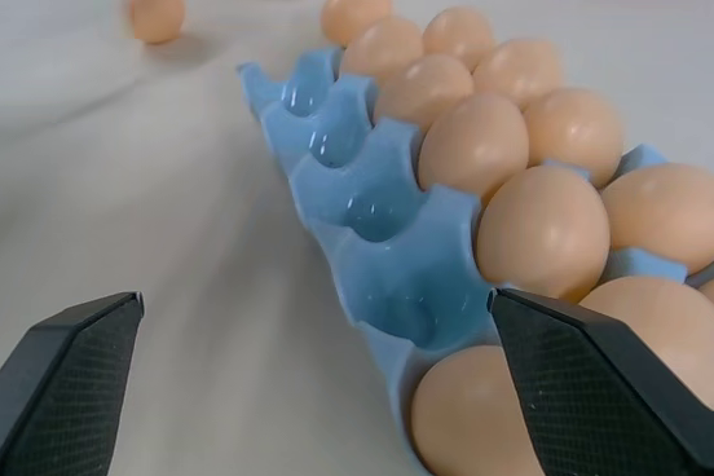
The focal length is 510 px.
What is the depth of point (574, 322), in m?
0.077
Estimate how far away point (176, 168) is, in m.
0.245
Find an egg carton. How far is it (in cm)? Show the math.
Location: (396, 241)
Opposite edges: (344, 308), (471, 249)
Size in the image = sqrt((471 - 344)^2 + (308 - 249)^2) = 140 px
Physical size: about 4.5 cm
Distance = focal length * physical size / size in the image = 510 * 4.5 / 140 = 16.4 cm
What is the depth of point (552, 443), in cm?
8.1
